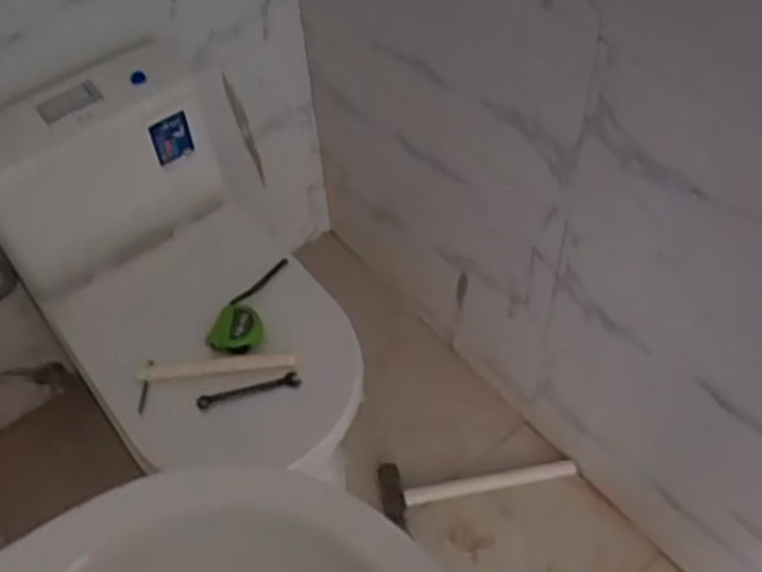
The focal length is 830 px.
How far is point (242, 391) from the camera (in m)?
1.12
